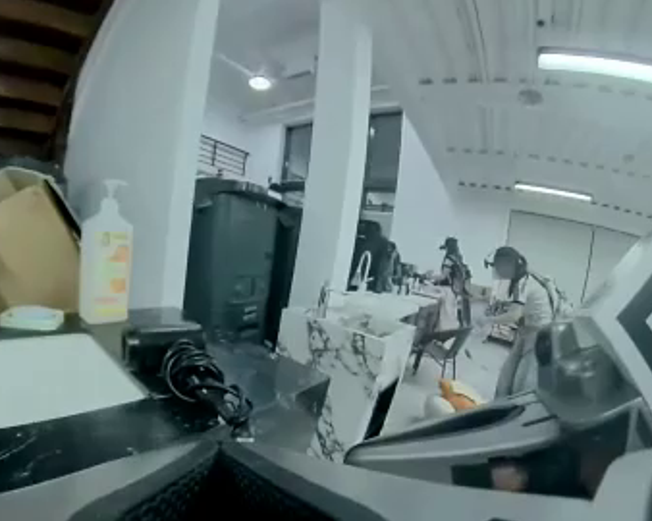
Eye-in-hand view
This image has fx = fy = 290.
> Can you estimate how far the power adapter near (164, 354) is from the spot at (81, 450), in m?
Close to 0.18m.
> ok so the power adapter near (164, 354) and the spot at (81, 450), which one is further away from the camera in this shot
The power adapter near (164, 354) is deeper.
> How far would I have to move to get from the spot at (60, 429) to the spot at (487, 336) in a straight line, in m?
That's roughly 5.37m.
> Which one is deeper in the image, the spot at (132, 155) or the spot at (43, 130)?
That would be the spot at (43, 130).
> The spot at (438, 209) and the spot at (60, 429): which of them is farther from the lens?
The spot at (438, 209) is the more distant one.
